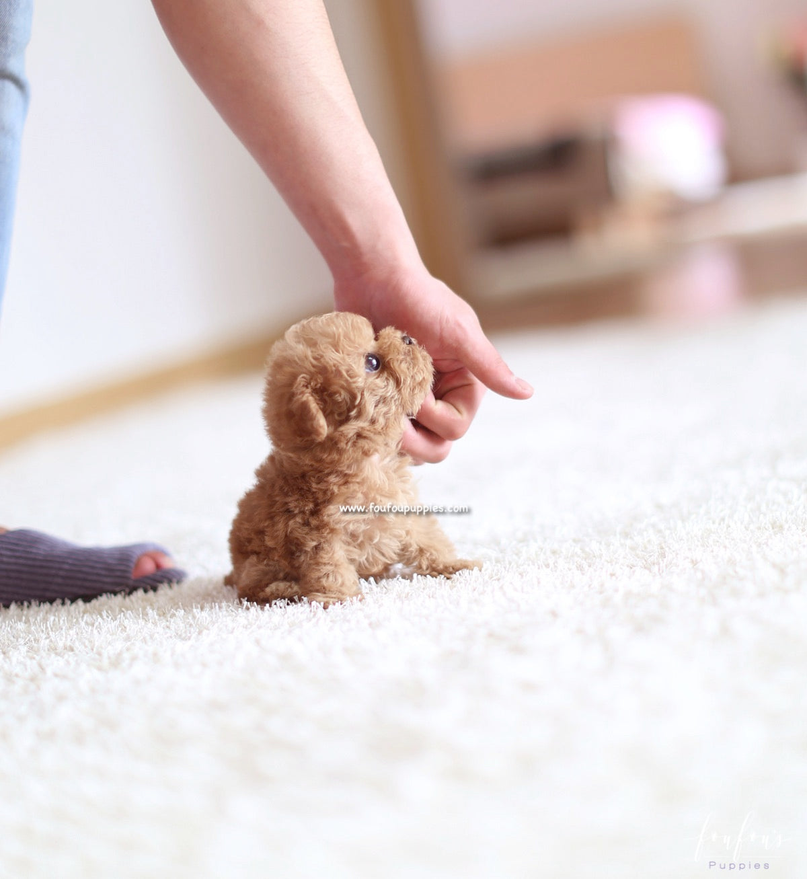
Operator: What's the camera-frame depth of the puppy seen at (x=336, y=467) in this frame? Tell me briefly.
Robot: That's 0.885 meters.
